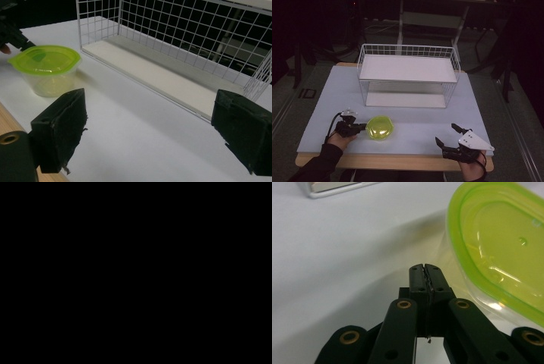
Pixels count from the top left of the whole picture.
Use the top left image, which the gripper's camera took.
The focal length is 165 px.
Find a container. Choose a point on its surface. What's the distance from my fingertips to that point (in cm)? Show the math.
Where the fingertips would meet: pixel (145, 100), depth ≈ 11.2 cm
Container: pixel (48, 70), depth ≈ 27.1 cm
Ahead = object depth − fingertip depth = 27.1 − 11.2 = 15.9 cm
Right of the fingertips ≈ -14.8 cm
Down from the fingertips ≈ -4.1 cm
Distance = √(ahead² + right² + down²) = √(15.9² + (-14.8)² + (-4.1)²) = 22.1 cm
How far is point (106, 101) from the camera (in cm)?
31.2
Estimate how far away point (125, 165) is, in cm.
22.0
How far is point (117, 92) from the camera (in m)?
0.336
